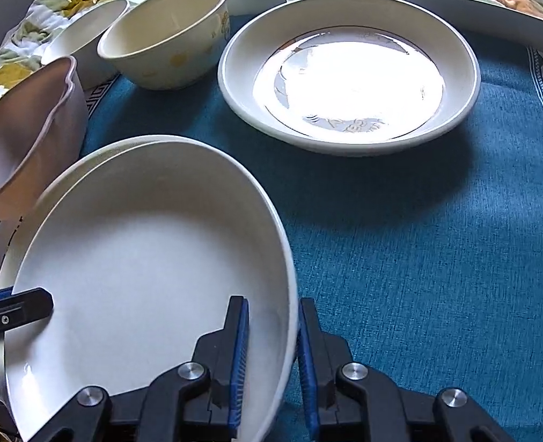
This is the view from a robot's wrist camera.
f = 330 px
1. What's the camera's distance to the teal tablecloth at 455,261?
approximately 148mm
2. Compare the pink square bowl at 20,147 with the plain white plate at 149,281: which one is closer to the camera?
the plain white plate
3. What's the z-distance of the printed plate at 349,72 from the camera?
approximately 214mm
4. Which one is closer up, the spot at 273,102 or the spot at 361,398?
the spot at 361,398
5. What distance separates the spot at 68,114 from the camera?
approximately 194mm
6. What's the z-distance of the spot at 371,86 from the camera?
approximately 205mm
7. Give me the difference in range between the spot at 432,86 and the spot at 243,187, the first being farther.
approximately 57mm
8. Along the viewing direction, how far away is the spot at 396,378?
approximately 130mm
